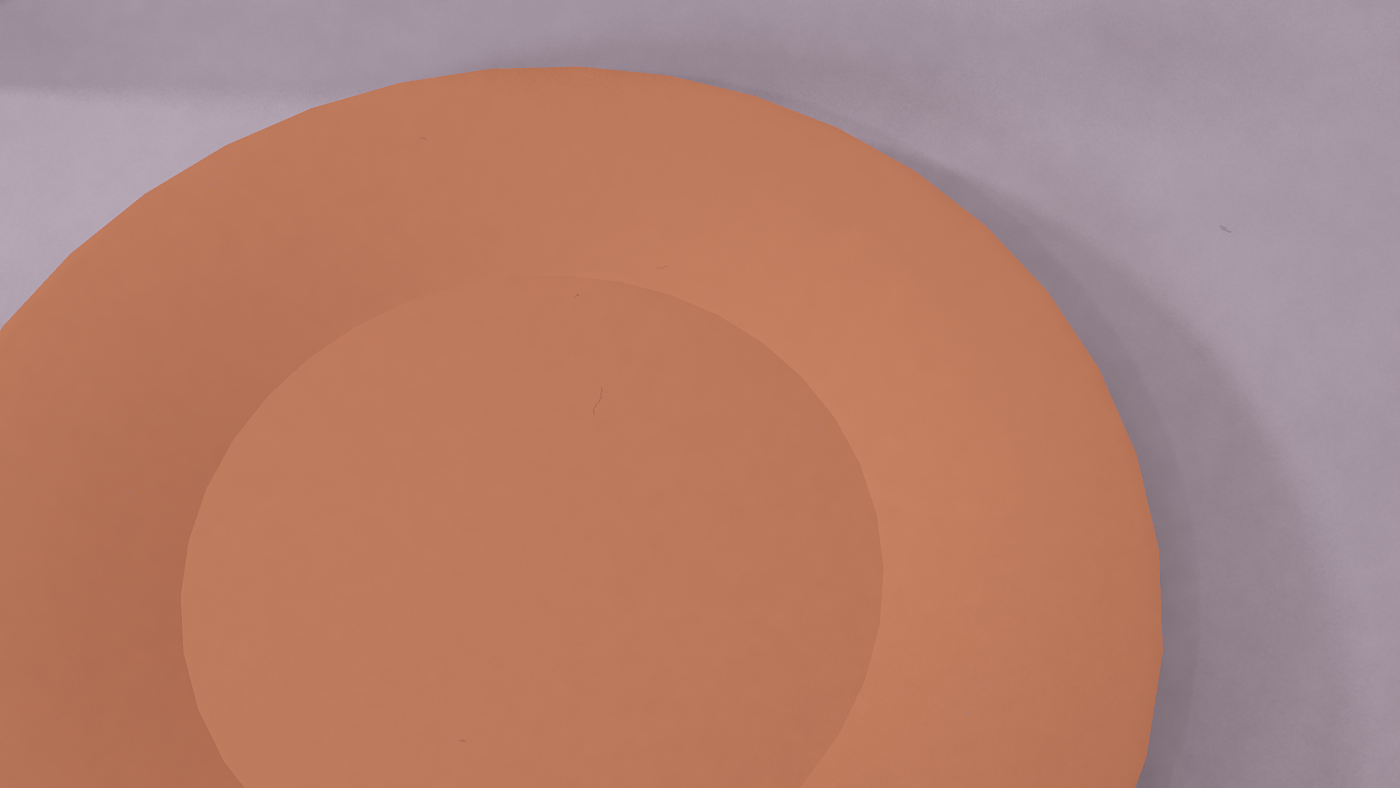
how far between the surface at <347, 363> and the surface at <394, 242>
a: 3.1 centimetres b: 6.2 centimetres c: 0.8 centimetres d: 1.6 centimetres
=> a
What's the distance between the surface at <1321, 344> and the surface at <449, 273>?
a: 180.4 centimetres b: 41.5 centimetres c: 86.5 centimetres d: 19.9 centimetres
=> d
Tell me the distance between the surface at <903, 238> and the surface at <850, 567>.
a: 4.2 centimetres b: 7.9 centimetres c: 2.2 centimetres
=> b
